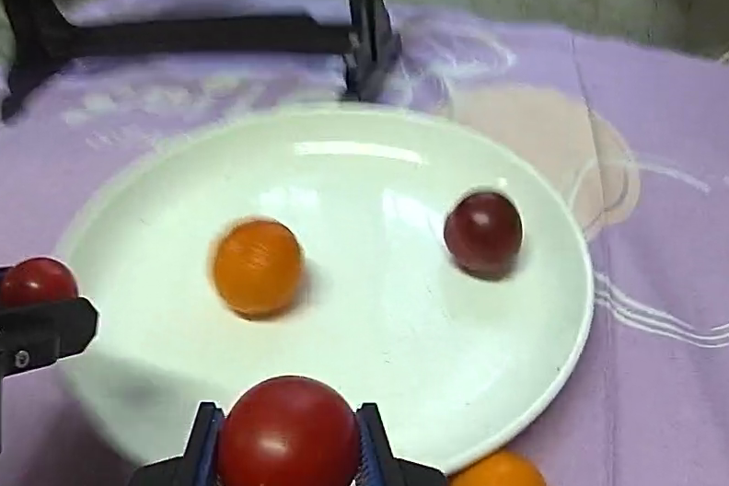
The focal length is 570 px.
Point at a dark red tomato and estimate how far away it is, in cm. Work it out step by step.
Pixel: (288, 440)
Opposite edges: (218, 449), (358, 449)
Span in pixels = 358 - 218 = 140 px
Physical span ≈ 2.6 cm
Depth = focal length * physical span / span in pixels = 570 * 2.6 / 140 = 10.6 cm
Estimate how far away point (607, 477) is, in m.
0.187
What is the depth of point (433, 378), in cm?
23.0
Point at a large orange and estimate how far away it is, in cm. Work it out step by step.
Pixel: (258, 258)
Opposite edges: (256, 218), (256, 317)
Span in pixels = 317 - 218 = 99 px
Physical span ≈ 4.4 cm
Depth = focal length * physical span / span in pixels = 570 * 4.4 / 99 = 25.3 cm
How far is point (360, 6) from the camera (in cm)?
37.0
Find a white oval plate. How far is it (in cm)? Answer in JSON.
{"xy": [457, 357], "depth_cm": 23.6}
